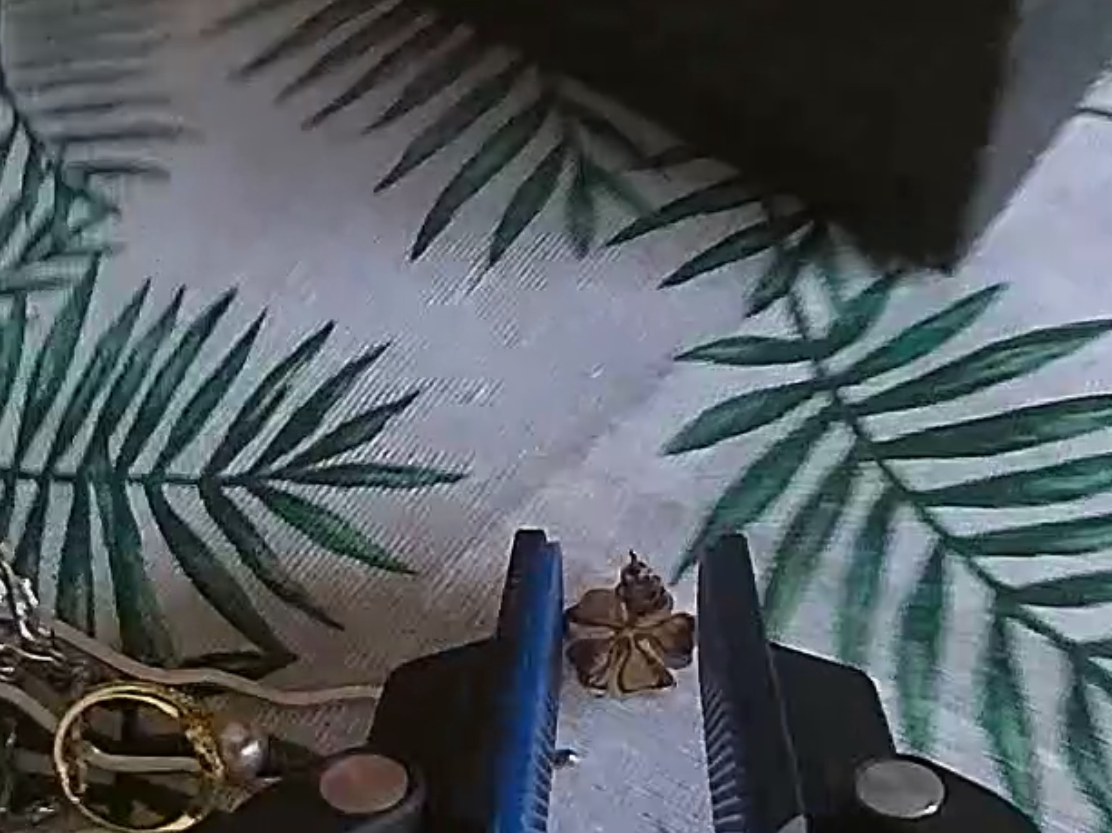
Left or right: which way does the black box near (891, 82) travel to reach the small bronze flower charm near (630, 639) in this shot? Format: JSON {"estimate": "left"}
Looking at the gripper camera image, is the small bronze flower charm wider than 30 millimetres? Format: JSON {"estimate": false}
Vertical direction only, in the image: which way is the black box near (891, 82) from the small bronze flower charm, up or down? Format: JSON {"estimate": "up"}
